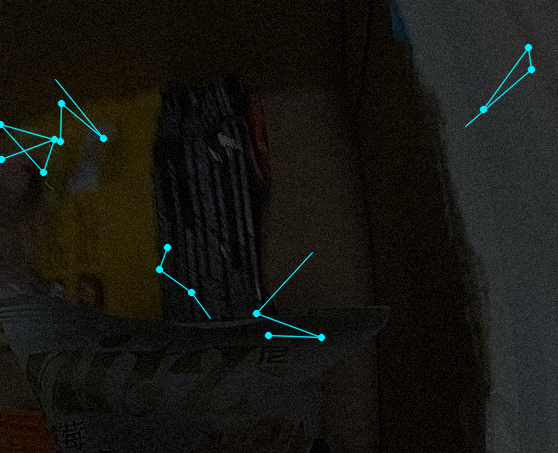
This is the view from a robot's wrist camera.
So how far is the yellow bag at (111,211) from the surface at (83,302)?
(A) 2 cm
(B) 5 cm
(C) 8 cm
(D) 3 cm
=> (B) 5 cm
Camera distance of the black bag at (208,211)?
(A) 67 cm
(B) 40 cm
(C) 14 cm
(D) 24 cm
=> (D) 24 cm
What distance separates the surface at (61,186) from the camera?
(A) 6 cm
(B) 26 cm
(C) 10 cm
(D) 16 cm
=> (B) 26 cm
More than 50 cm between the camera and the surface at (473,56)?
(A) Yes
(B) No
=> (B) No
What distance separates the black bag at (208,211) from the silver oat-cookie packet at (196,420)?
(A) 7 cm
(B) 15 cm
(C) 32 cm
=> (B) 15 cm
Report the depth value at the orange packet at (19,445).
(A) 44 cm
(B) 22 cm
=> (B) 22 cm
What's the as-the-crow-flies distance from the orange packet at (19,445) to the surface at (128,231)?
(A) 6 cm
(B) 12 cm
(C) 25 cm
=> (B) 12 cm
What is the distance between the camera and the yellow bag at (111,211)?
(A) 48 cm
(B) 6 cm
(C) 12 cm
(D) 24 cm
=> (D) 24 cm
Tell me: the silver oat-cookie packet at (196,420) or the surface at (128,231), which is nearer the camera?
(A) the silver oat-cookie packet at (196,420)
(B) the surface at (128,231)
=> (A) the silver oat-cookie packet at (196,420)
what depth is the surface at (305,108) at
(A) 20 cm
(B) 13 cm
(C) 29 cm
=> (C) 29 cm
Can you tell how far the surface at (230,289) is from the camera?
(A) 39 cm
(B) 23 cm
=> (B) 23 cm
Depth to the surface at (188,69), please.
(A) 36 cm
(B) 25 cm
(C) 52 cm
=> (B) 25 cm
